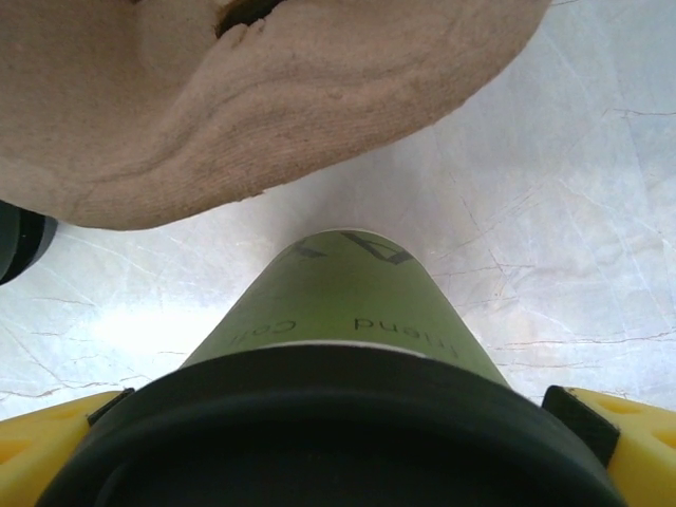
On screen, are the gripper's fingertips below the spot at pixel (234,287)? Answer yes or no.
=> Yes.
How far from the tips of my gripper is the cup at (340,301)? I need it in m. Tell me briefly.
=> The gap from the gripper tips to the cup at (340,301) is around 0.030 m.
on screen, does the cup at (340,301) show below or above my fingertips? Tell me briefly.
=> The cup at (340,301) appears above the fingertips in the photo.
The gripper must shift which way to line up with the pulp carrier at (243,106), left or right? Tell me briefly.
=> To grasp the pulp carrier at (243,106), the jaws have to slide left.
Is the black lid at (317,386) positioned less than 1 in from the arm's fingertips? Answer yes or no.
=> no
